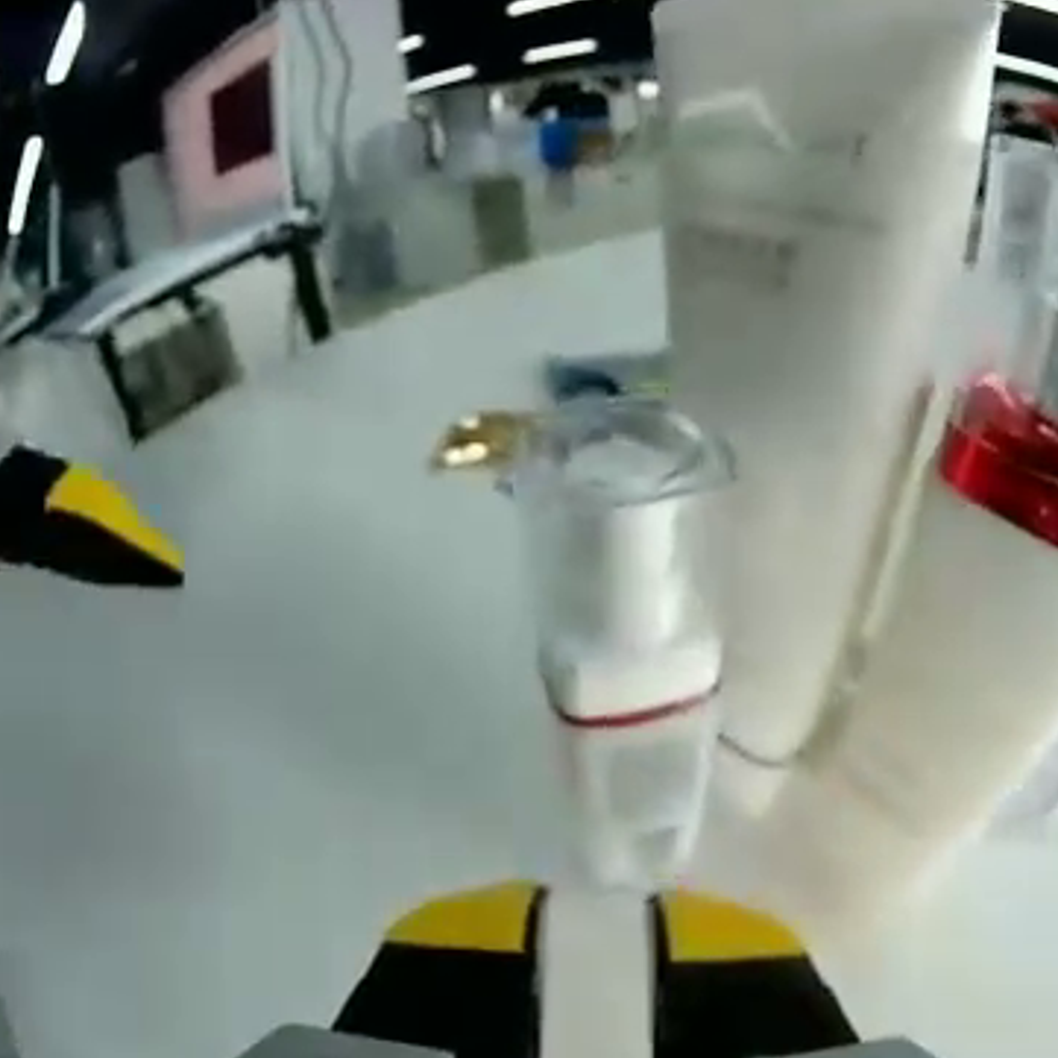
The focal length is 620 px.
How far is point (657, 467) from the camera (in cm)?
8.0
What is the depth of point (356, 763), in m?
0.19
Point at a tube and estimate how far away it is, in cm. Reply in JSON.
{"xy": [830, 104], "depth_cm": 5.8}
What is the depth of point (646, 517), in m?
0.07
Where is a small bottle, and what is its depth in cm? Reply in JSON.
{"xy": [613, 479], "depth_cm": 7.8}
